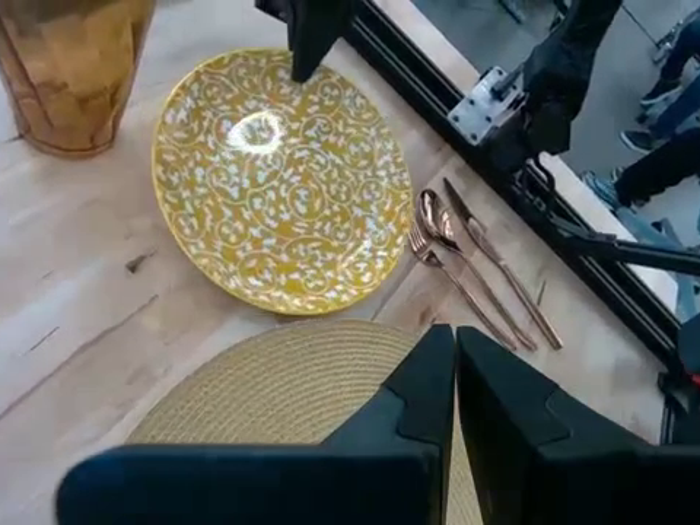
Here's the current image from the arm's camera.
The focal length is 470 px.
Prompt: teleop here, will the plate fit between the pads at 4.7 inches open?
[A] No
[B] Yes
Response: [A]

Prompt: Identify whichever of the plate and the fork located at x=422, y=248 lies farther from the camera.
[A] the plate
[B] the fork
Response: [B]

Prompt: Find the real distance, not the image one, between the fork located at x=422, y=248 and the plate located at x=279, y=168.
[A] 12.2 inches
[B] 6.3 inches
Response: [B]

